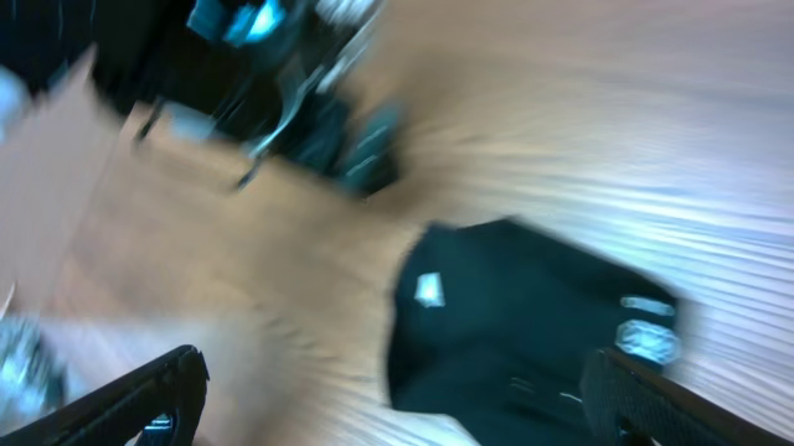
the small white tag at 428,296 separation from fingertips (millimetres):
325
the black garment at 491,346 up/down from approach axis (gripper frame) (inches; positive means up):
-7.5
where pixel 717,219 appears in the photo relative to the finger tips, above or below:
above
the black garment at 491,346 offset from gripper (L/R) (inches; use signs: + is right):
+3.5
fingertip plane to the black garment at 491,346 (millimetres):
220
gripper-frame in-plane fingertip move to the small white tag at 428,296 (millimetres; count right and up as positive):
[+34, -172]
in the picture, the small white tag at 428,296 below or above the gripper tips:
above
